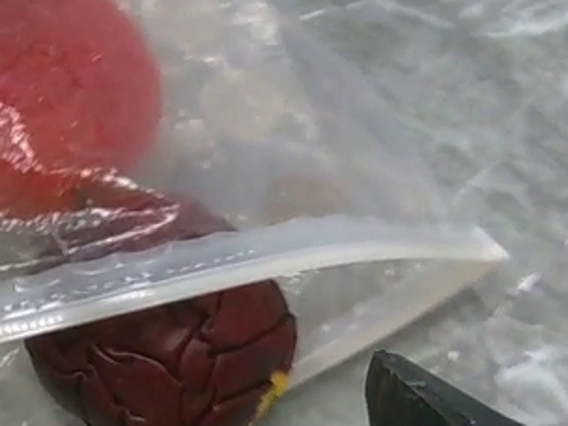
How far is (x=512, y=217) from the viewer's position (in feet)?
0.847

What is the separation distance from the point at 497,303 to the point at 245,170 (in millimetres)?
92

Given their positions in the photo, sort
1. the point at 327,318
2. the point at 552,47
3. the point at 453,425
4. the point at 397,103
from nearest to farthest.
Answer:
the point at 453,425 < the point at 327,318 < the point at 397,103 < the point at 552,47

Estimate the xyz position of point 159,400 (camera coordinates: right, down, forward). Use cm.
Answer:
(-3.1, 4.6, 17.6)

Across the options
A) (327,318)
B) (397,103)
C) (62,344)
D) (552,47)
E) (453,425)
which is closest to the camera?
(453,425)

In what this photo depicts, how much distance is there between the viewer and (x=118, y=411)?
0.177 meters

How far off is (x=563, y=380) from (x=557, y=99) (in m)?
0.103

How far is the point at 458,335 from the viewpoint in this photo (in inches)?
9.30

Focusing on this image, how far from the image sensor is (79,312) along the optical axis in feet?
0.534

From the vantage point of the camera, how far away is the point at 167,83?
10.34 inches

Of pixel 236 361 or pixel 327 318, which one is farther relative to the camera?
pixel 327 318

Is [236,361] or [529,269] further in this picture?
[529,269]

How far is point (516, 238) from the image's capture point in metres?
0.255

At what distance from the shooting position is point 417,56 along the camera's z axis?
28.2 cm

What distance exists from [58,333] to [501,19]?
20.6cm

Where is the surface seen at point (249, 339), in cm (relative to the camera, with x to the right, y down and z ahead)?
(-0.9, 3.2, 18.4)

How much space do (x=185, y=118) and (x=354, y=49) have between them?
69mm

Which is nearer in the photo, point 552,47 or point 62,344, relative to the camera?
point 62,344

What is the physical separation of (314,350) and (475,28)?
5.56 inches

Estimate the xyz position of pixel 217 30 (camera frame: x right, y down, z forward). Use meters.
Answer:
(-0.025, -0.067, 0.276)

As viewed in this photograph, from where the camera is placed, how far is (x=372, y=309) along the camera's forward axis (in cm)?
23.6

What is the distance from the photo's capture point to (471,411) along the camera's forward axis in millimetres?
111
